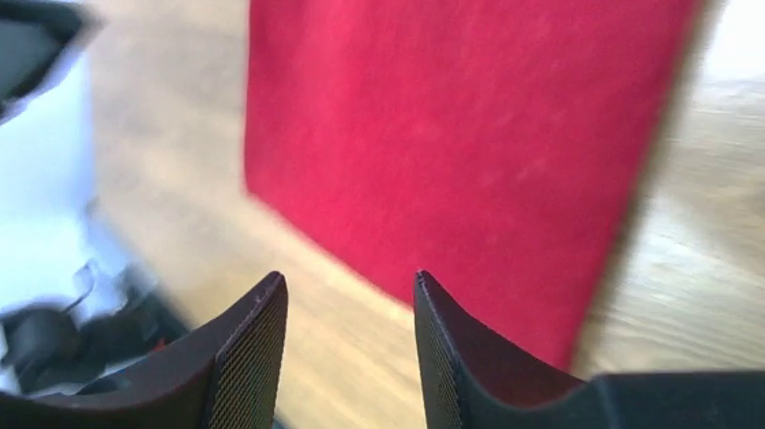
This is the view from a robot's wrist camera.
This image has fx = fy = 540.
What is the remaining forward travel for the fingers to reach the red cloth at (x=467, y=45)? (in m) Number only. 0.116
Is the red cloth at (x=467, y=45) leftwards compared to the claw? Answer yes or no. No
